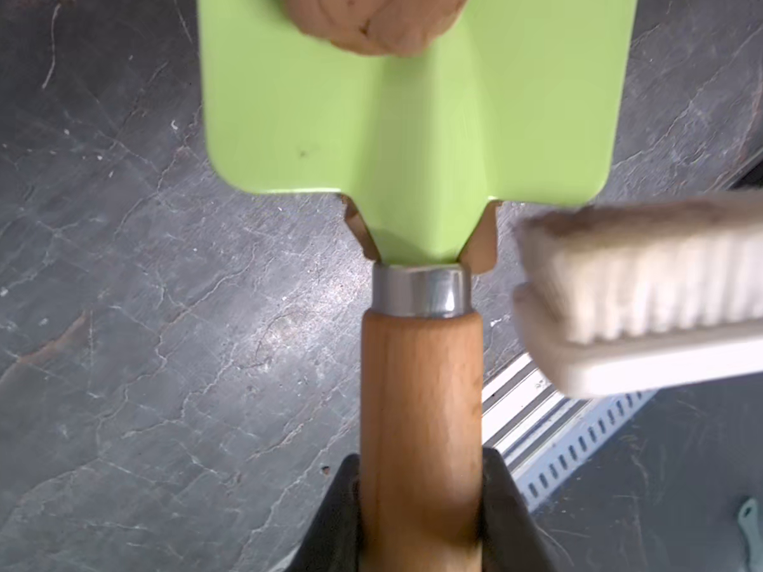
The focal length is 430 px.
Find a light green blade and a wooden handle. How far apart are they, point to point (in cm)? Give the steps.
Light green blade: pixel (475, 122), depth ≈ 7.7 cm
Wooden handle: pixel (419, 469), depth ≈ 6.8 cm
Offset across the image ≈ 5.5 cm
Depth offset = 7.7 − 6.8 = 0.9 cm
Straight-line distance = √(offset across the image² + depth offset²) = √(5.5² + 0.9²) = 5.6 cm
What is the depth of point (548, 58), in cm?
7.7
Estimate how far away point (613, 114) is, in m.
0.080
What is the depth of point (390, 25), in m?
0.066
